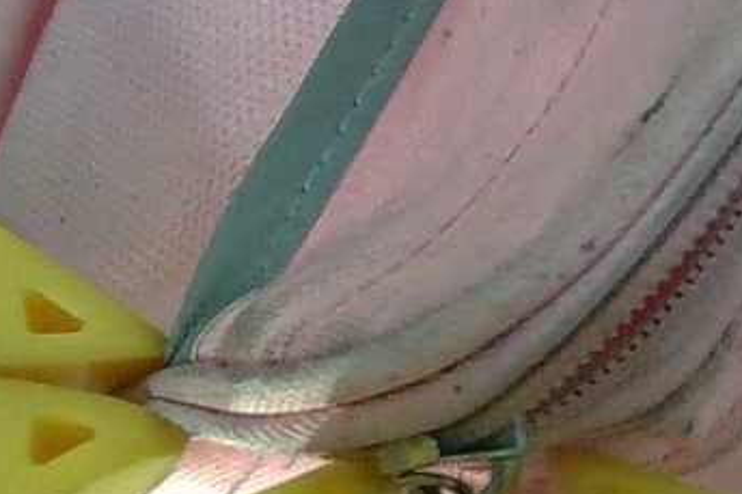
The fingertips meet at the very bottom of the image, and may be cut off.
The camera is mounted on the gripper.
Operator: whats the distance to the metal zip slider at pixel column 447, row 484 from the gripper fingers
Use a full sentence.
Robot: From the end effector fingertips to the metal zip slider at pixel column 447, row 484 it is 9 mm.
